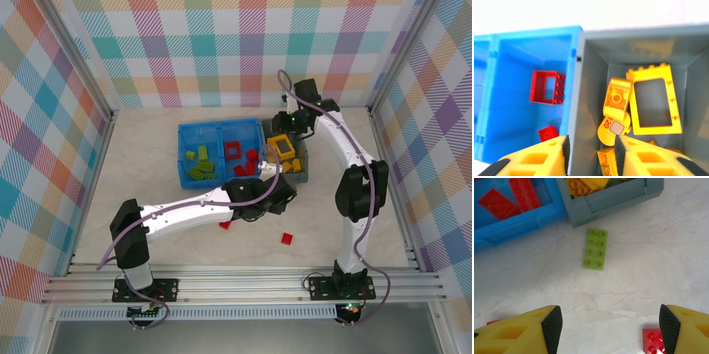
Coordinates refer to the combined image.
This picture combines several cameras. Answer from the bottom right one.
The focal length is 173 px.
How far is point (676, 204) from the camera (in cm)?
31.8
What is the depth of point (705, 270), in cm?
29.3
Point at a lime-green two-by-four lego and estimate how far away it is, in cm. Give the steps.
Pixel: (595, 249)
Edges: (592, 269), (598, 229)
Apparent span = √((598 - 592)² + (269 - 229)²) = 40 px
True span ≈ 6.4 cm
Depth = focal length × true span / apparent span = 173 × 6.4 / 40 = 27.7 cm
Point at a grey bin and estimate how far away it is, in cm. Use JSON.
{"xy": [616, 196], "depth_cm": 24.6}
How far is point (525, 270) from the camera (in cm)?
26.0
